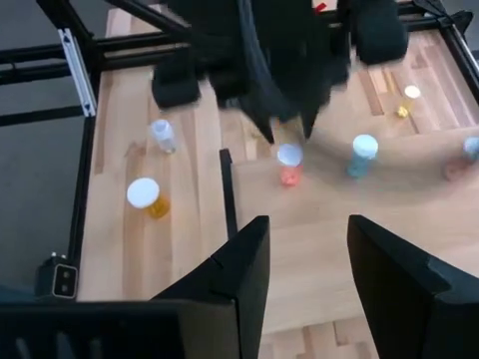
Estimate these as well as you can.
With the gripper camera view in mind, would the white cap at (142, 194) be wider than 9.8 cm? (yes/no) No.
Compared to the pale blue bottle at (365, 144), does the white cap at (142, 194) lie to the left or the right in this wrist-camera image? left
